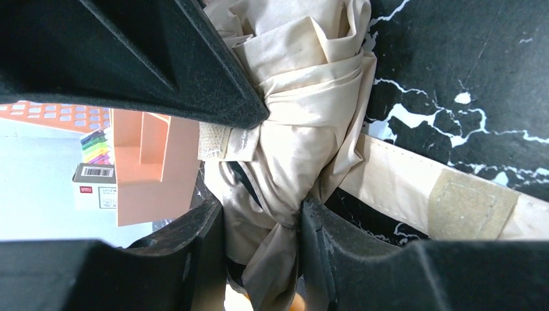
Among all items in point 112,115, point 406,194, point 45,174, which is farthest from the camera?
point 45,174

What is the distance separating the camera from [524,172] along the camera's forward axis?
0.078 m

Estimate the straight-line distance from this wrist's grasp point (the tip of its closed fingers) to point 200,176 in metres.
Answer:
0.201

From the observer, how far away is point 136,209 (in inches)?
13.41

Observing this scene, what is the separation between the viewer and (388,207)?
0.117 metres

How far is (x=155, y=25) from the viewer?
3.51 inches

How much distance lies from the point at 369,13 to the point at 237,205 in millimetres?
95

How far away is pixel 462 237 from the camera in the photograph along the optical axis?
0.093m

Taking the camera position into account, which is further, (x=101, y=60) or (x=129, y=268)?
(x=101, y=60)

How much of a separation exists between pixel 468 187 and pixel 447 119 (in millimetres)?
24

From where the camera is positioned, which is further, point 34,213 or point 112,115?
point 34,213

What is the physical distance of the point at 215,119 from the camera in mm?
111

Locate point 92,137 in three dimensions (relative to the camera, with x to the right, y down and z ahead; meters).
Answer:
(-0.277, -0.033, 0.435)

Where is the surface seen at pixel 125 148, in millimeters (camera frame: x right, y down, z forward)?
(-175, -12, 339)

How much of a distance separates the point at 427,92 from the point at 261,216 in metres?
0.084

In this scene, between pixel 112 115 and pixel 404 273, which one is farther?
pixel 112 115

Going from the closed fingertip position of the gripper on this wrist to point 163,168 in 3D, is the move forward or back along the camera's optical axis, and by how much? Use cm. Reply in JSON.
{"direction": "forward", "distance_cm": 16.3}

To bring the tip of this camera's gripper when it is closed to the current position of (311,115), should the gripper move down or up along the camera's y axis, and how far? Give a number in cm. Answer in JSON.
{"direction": "up", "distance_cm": 3.5}

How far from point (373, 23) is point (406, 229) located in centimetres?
8.6

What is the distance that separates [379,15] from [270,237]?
4.19 inches

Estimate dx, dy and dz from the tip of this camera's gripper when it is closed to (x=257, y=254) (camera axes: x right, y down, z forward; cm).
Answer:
(-0.3, 2.6, -2.3)

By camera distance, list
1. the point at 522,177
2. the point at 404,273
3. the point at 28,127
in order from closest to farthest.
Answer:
the point at 404,273
the point at 522,177
the point at 28,127

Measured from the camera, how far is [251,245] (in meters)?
0.128

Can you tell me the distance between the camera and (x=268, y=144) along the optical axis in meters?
0.121

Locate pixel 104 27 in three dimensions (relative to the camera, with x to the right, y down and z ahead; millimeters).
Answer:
(-51, -41, 86)

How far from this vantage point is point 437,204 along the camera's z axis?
9.9cm
